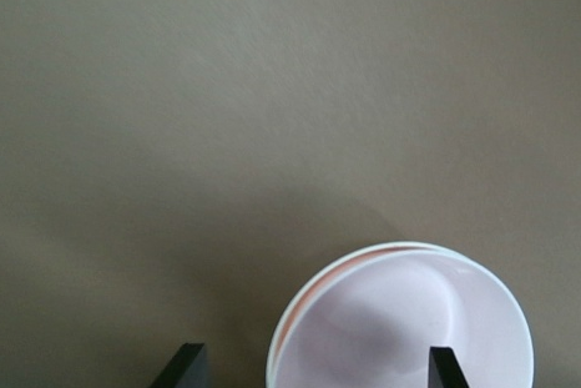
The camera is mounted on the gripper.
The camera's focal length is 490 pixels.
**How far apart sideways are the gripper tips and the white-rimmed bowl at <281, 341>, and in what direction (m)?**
Maybe 0.020 m to the left.

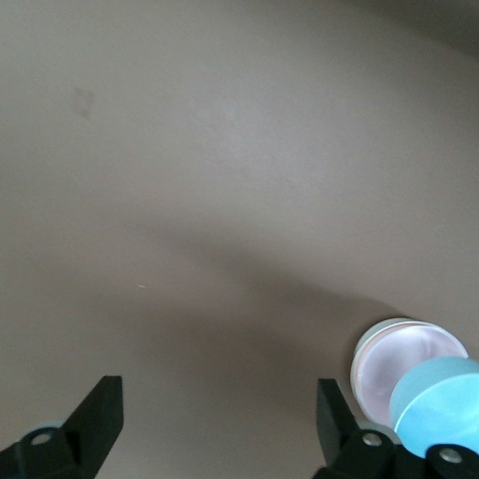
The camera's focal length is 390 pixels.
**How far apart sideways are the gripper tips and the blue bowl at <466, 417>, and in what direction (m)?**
Maybe 0.202 m to the right.

